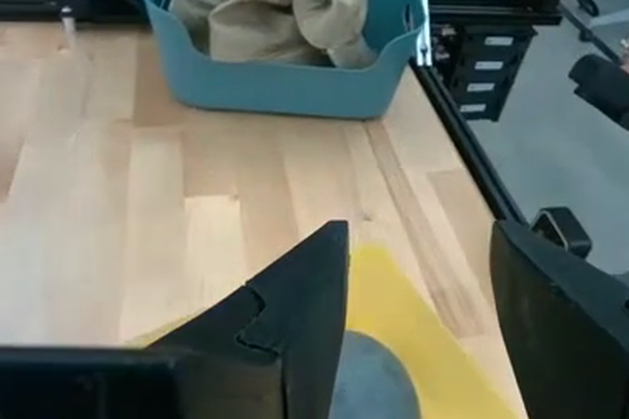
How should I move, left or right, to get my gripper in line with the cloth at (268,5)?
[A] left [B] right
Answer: A
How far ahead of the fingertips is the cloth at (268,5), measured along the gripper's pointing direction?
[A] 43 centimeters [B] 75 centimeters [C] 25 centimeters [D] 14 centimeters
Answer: A
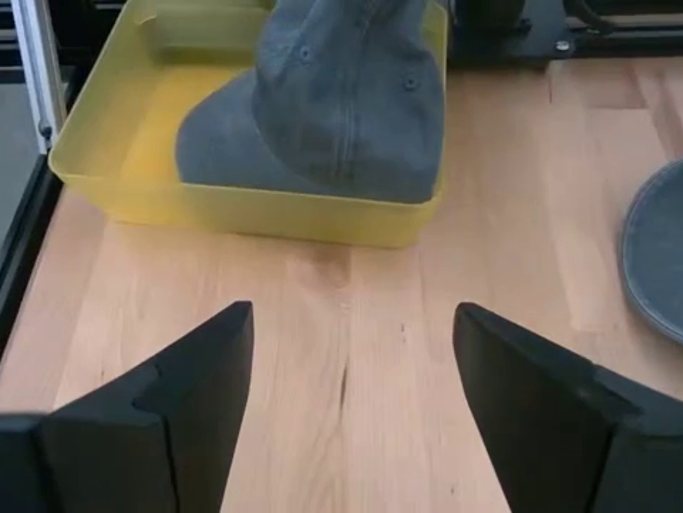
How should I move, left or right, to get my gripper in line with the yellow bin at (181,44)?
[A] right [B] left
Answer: B
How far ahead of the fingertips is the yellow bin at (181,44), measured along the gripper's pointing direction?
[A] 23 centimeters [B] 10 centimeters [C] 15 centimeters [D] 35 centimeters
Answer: D
